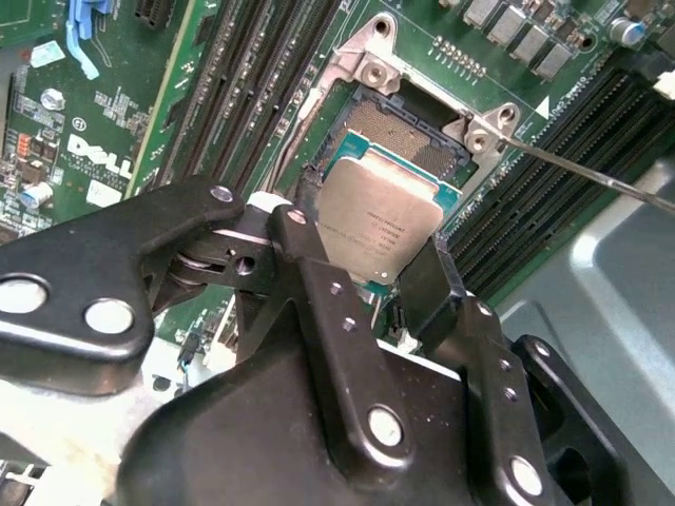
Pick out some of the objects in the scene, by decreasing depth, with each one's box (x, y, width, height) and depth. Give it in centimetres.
1. silver capacitor: [18, 182, 35, 28]; 17.0 cm
2. black memory slot: [212, 1, 98, 178]; 15.7 cm
3. green motherboard: [0, 0, 675, 343]; 15.5 cm
4. black memory slot: [448, 65, 227, 233]; 15.3 cm
5. black memory slot: [182, 0, 90, 176]; 14.2 cm
6. black memory slot: [156, 0, 102, 184]; 14.1 cm
7. black memory slot: [231, 0, 110, 192]; 13.8 cm
8. silver capacitor: [610, 17, 37, 31]; 13.0 cm
9. metal lever rod: [500, 135, 175, 79]; 10.8 cm

